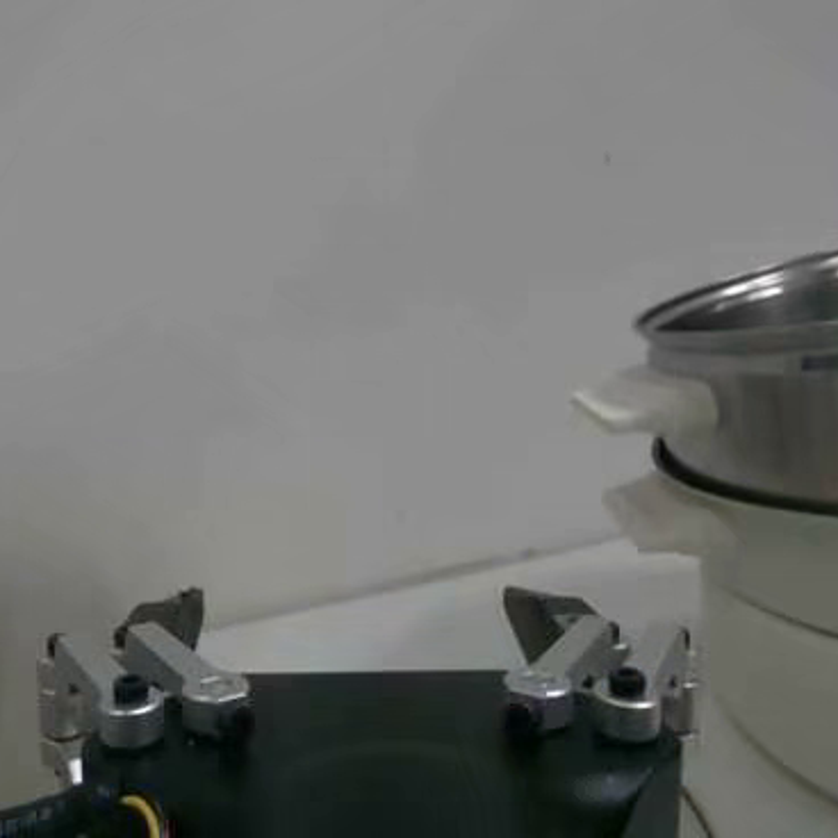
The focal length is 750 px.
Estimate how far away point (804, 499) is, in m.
0.287
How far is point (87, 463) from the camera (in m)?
0.711
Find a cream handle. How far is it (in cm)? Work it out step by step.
Position in the image: (652, 401)
Opposite edges: (575, 395), (715, 407)
Size in the image = sqrt((715 - 575)**2 + (407 - 395)**2) = 141 px
Actual size ~ 6.6 cm
Distance from the camera = focal length * actual size / size in the image = 750 * 6.6 / 141 = 35.1 cm
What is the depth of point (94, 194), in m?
0.665
